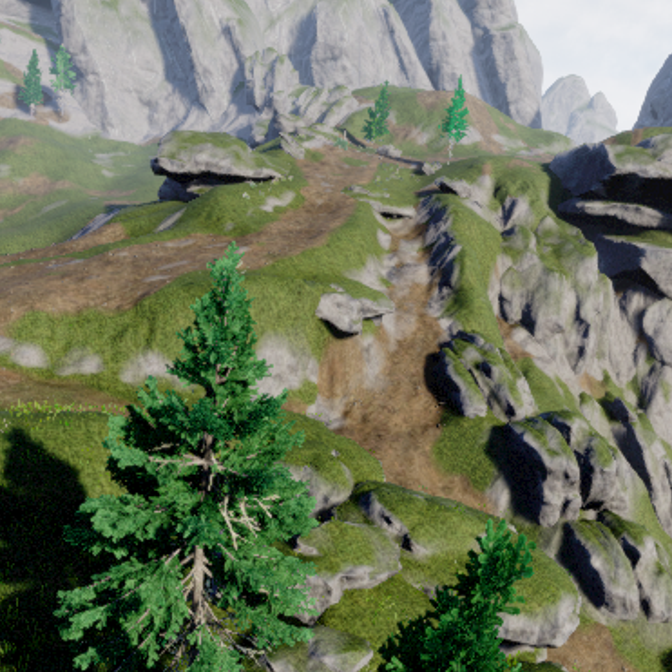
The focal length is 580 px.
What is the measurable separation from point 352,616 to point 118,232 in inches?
1869

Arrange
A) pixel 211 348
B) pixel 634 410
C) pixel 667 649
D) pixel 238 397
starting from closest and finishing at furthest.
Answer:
pixel 211 348 < pixel 238 397 < pixel 667 649 < pixel 634 410

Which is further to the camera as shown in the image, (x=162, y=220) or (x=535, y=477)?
(x=162, y=220)

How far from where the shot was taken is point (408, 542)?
22.6 meters

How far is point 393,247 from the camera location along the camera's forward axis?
55910 millimetres

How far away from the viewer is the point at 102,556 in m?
21.5

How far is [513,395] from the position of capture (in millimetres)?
37716

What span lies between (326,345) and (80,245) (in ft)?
90.1

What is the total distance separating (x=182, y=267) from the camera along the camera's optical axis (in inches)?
1739

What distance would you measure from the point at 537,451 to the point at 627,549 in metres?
7.28

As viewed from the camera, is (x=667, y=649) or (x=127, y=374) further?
(x=127, y=374)

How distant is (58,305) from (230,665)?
30.2 meters

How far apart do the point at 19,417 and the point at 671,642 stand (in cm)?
3336

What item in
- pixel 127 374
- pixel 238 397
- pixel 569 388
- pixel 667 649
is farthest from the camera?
pixel 569 388

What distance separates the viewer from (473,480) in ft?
116

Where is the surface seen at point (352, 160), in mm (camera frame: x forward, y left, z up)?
(75360, -2535, 22778)

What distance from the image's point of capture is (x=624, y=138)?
70.5 m

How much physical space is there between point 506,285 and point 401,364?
21.4 metres

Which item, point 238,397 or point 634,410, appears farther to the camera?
point 634,410

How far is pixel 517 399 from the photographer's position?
37.6 metres

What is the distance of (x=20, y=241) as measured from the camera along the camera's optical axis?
74883mm

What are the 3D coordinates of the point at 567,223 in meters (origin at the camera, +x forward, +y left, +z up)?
(63.51, -26.92, 13.06)

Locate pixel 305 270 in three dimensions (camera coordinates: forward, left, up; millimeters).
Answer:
(45548, 2061, 5060)
